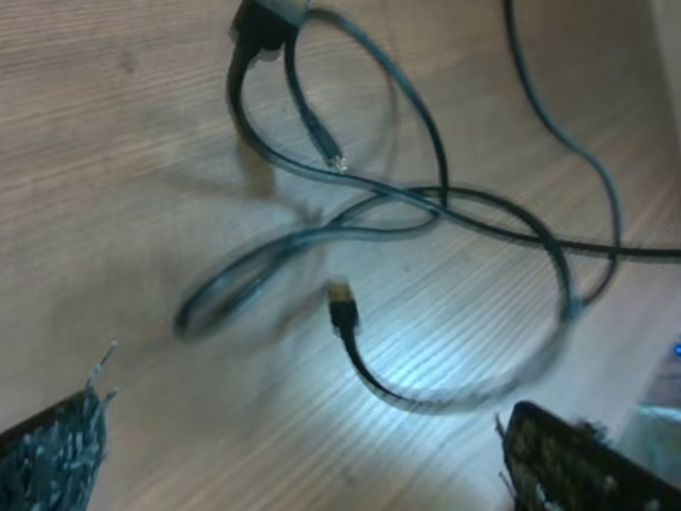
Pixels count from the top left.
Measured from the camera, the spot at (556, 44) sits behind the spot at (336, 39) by 164 millimeters.
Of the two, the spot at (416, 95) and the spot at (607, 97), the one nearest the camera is the spot at (416, 95).
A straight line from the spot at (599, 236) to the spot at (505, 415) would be 223 millimeters long.
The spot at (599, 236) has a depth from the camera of 474 millimeters.
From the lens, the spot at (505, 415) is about 363 millimeters away.
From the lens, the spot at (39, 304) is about 173 millimeters away.
